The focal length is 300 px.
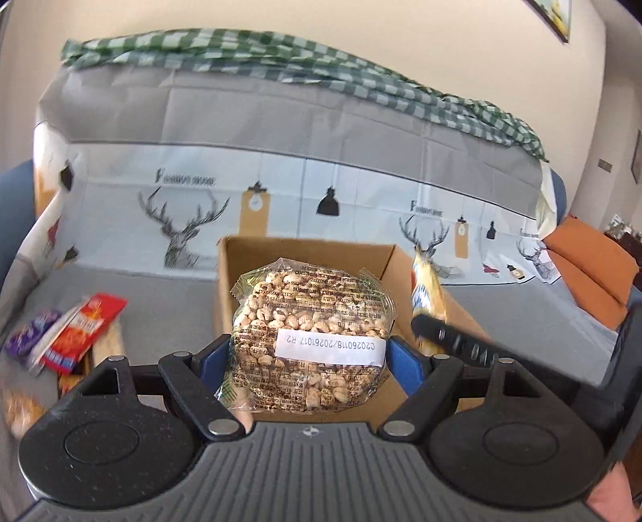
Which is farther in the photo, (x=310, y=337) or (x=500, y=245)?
(x=500, y=245)

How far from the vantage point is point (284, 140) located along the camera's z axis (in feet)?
1.97

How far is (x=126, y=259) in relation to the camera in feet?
1.56

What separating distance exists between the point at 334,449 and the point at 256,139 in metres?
0.62

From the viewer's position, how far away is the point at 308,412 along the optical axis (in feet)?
0.42

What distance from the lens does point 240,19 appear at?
566 mm

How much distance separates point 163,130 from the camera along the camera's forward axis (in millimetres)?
512

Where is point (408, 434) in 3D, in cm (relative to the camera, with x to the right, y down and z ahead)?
(2.1, 3.7, 5.7)

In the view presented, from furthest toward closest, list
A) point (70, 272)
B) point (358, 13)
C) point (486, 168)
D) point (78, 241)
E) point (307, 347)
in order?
point (486, 168), point (358, 13), point (78, 241), point (70, 272), point (307, 347)

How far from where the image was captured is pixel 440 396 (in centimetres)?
7.2

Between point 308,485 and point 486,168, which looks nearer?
point 308,485

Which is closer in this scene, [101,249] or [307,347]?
[307,347]

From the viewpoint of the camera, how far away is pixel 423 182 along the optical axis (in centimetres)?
75.0

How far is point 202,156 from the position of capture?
555 millimetres

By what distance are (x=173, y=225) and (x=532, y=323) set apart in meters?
0.89

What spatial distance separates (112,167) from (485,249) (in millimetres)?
1083

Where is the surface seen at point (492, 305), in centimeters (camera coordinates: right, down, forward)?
(44.8, 9.3, 64.9)

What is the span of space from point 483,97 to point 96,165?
1233mm

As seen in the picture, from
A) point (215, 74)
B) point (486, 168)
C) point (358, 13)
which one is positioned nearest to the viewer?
point (215, 74)

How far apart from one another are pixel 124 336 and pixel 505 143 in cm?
118.0

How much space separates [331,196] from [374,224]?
13.5 centimetres

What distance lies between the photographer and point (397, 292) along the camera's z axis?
47.3 cm

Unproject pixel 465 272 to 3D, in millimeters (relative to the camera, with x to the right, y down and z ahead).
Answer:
(437, 12, 778)
